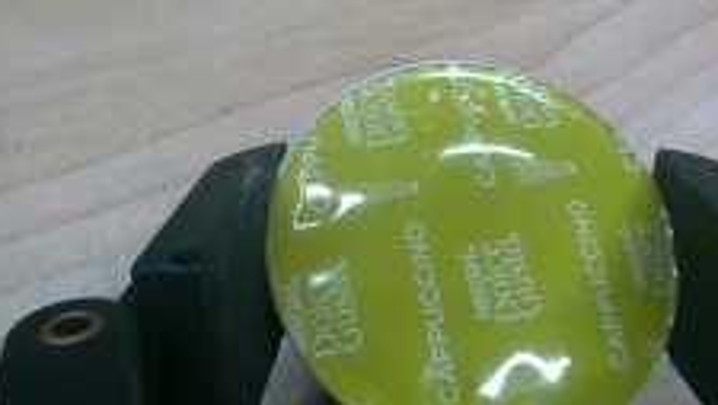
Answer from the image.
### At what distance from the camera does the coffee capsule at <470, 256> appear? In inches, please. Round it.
3 in.

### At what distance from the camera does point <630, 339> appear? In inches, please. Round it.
3 in.

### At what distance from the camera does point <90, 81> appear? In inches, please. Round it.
6 in.

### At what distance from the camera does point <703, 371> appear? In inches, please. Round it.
3 in.

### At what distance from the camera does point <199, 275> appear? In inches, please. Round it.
3 in.

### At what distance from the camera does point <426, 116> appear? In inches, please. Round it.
3 in.

